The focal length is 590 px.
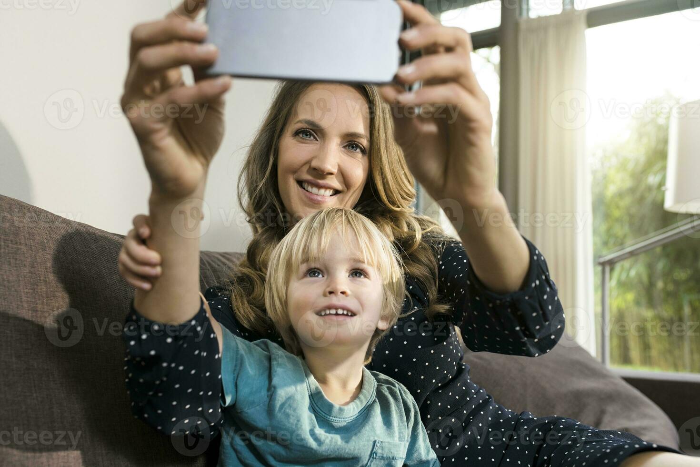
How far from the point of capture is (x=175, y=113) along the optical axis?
58 cm

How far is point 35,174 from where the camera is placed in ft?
3.93

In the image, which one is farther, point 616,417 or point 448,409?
point 616,417

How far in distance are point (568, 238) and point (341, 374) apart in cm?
255

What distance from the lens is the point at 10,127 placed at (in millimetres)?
1144

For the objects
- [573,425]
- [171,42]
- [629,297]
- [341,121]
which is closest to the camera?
[171,42]

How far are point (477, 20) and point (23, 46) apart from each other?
9.61 feet

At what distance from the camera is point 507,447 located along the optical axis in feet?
3.29

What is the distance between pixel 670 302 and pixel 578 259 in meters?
0.48

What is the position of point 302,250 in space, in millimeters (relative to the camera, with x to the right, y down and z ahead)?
(-74, 27, 914)

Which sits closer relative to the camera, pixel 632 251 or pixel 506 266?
pixel 506 266

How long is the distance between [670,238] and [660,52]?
1.08 metres

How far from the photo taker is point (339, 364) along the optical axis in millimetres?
903

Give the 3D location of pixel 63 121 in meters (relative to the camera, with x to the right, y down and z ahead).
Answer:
(-0.62, -0.24, 1.26)

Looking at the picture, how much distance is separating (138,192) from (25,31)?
459 mm

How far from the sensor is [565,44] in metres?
3.20

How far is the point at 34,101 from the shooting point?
3.92 feet

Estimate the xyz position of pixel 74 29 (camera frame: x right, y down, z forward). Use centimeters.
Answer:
(-61, -45, 130)

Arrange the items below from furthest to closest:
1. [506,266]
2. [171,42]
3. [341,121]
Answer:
[341,121] → [506,266] → [171,42]

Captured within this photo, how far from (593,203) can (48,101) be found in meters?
2.81

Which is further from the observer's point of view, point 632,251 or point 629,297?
point 629,297

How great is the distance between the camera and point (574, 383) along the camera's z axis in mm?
1597

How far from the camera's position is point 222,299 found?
1075 millimetres
